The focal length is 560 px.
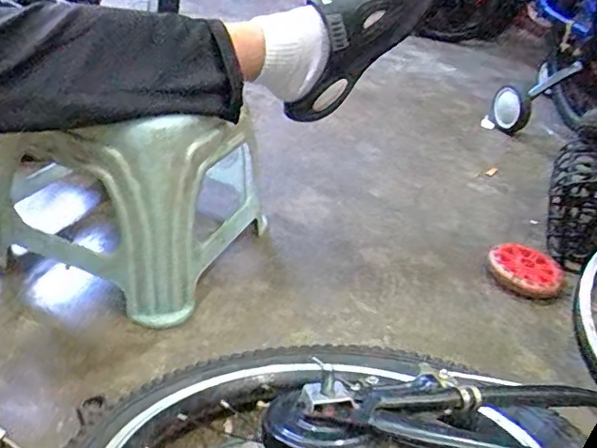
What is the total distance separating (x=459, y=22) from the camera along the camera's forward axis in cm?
193.8

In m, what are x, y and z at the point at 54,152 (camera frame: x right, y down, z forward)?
(-0.252, -0.074, 0.582)

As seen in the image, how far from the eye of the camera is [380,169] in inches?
42.66

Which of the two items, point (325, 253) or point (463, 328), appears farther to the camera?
point (325, 253)

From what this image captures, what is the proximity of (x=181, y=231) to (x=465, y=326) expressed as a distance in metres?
0.372

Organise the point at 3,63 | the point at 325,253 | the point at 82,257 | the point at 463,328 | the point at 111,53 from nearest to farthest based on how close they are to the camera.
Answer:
the point at 3,63
the point at 111,53
the point at 82,257
the point at 463,328
the point at 325,253

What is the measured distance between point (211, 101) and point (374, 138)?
0.654m

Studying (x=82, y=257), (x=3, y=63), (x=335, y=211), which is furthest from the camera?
(x=335, y=211)

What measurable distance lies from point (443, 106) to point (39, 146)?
1051 millimetres

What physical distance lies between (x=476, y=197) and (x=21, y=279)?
741 mm

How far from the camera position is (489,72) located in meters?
1.656

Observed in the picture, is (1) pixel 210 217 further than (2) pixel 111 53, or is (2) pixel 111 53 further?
(1) pixel 210 217

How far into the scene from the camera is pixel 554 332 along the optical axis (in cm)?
69.5

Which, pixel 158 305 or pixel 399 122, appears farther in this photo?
pixel 399 122

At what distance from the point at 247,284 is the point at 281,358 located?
17.5 cm

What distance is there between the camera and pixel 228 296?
0.687 m

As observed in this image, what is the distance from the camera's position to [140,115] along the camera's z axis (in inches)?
22.31

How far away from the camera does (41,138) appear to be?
57.2 centimetres

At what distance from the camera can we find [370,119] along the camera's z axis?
4.218 feet

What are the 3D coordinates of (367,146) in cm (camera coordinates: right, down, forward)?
(14.5, -16.3, 117.5)

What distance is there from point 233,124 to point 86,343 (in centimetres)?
28.7

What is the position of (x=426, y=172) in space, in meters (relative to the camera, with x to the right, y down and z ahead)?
(0.244, -0.098, 1.069)

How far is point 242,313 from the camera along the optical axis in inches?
26.24
